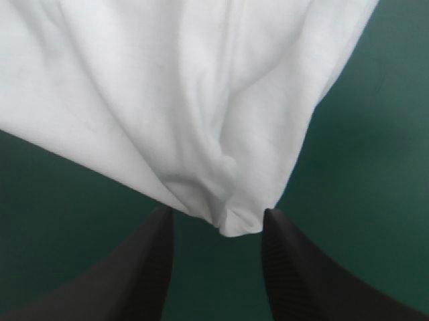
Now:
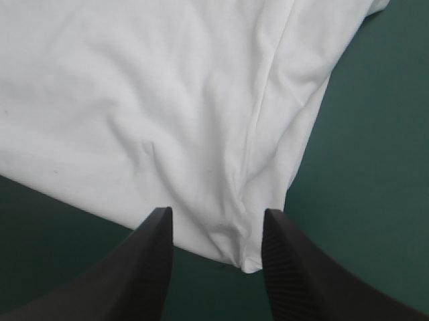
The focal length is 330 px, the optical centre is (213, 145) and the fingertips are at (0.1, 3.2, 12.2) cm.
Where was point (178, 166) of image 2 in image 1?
[107, 53]
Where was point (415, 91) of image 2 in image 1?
out of view
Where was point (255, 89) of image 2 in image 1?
out of view
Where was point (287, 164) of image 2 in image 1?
[324, 55]
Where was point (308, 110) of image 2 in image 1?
out of view
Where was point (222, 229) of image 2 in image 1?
[182, 180]
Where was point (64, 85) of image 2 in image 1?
out of view
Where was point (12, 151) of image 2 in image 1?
out of view
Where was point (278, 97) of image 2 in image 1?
out of view
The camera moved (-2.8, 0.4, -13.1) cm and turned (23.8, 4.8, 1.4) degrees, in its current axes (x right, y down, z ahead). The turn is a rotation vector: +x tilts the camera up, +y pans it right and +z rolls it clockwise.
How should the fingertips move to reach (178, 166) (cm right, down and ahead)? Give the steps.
Same point in image 1: (107, 53)
Lens distortion: small
Without the rotation = (107, 53) rotated by (-23.8, -4.8, -1.4) degrees = (78, 195)
Disparity in x = 78 - 178 = -100 px
Pixels from centre = 78 - 213 = -135 px
Depth = (focal length · move right - pixels from centre · move ahead) / disparity = (330 · (-2.8) - (-135) · (-13.1)) / (-100) = (-924 - 1768.5) / (-100) = -2692.5 / (-100) = 26.9 cm
Right of the camera = (x - centre x) · depth / focal length = (178 - 213) · 26.9 / 330 = -2.9 cm
Down from the camera = (y - centre y) · depth / focal length = (166 - 145) · 26.9 / 330 = 1.7 cm
Offset = (right, down, depth) - fingertips = (-2.9, 1.7, 26.9) - (0.1, 3.2, 12.2) = (-3.0, -1.5, 14.7) cm
Between the fingers? no
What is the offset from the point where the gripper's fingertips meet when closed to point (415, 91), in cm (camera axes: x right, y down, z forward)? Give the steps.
Same point in image 1: out of view, so can't triangulate
Depth ≈ 25.5 cm
Right of the camera ≈ 15.4 cm
Down from the camera ≈ -4.1 cm
Offset = (right, down, depth) - fingertips = (15.4, -4.1, 25.5) - (0.1, 3.2, 12.2) = (15.3, -7.3, 13.3) cm
Between the fingers? no
